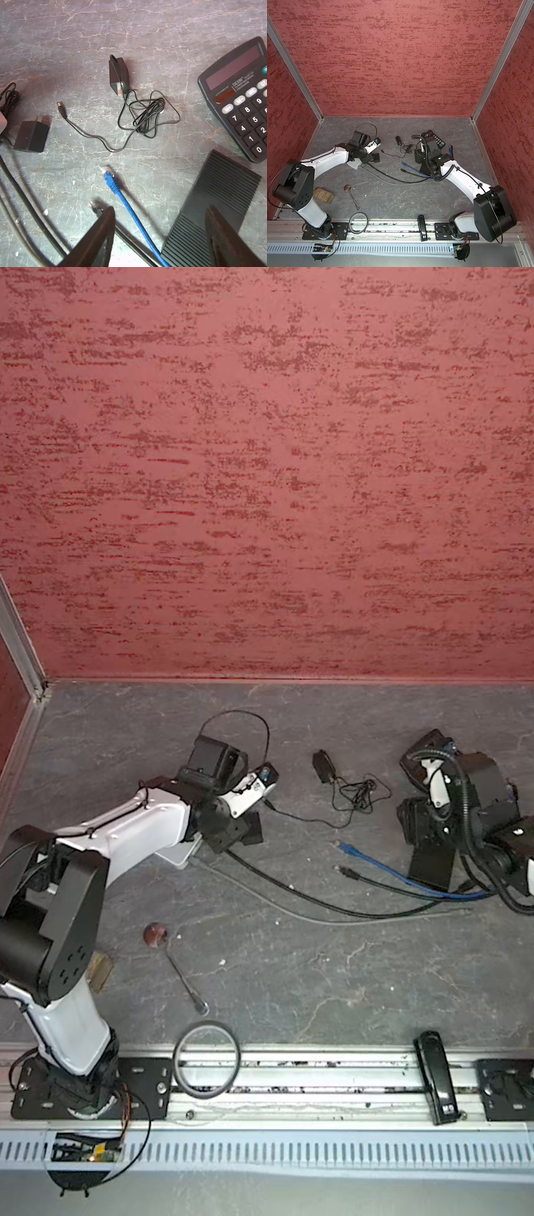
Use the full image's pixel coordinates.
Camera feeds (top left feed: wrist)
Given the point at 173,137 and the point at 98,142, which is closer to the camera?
the point at 173,137

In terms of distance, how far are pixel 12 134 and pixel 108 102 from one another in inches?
7.94

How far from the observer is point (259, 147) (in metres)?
0.180

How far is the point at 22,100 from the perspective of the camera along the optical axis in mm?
357

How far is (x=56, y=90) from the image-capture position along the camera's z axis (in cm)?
33.8

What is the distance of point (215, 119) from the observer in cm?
22.4

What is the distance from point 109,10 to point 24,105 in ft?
0.908

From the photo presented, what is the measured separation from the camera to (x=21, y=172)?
0.306 m

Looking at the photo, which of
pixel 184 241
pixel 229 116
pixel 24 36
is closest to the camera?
pixel 184 241

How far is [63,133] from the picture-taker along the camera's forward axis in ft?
0.994

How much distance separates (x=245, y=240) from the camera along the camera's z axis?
17.3cm

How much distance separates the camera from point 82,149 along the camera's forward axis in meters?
0.281

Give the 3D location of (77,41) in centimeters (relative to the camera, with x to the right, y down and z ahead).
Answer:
(-12.4, -19.8, 36.4)

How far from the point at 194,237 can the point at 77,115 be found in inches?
10.50

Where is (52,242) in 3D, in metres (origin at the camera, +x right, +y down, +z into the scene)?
(-0.112, 0.145, 0.241)

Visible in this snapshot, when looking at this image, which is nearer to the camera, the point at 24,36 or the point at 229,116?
the point at 229,116

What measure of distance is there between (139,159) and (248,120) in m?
0.173
